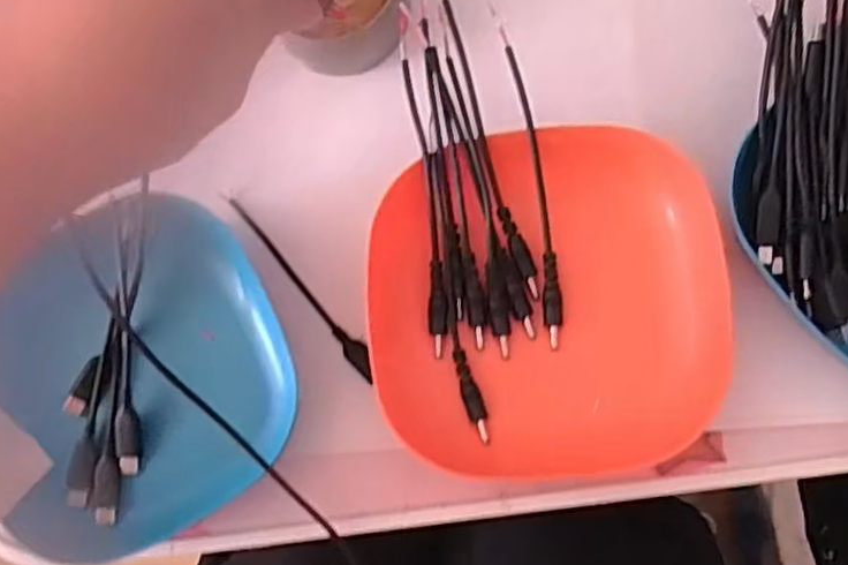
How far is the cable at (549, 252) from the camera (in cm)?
32.0
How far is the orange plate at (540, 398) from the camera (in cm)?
31.8
